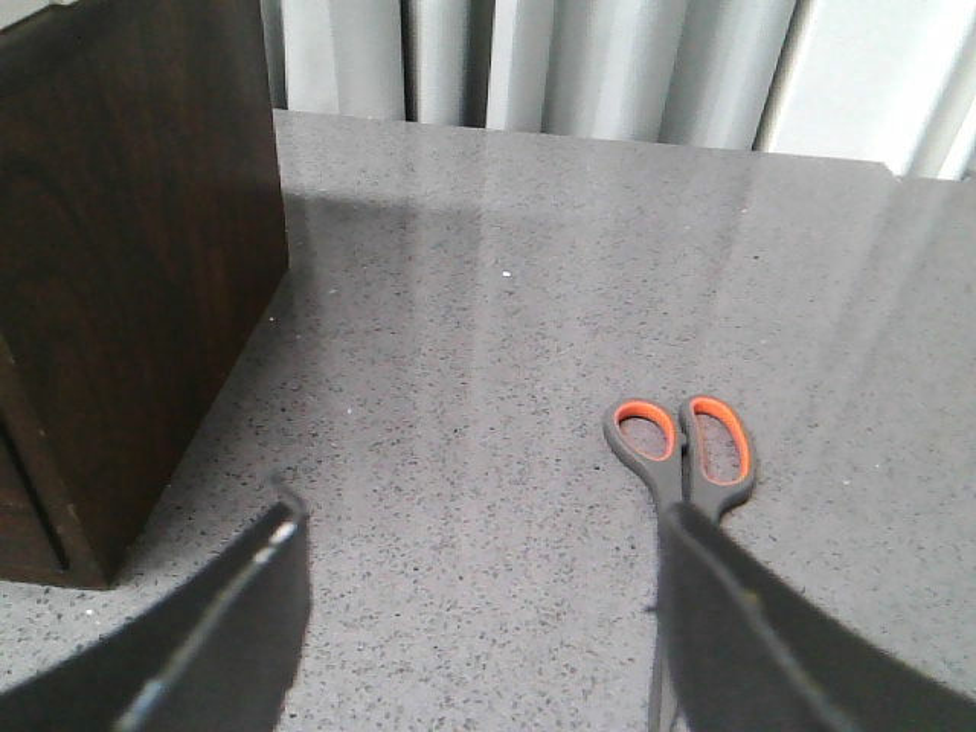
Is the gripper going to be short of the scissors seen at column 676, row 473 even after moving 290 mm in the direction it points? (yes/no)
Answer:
no
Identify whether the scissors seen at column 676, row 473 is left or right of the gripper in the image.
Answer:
right
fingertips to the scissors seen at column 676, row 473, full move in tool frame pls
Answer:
right by 92 mm; down by 115 mm; forward by 223 mm
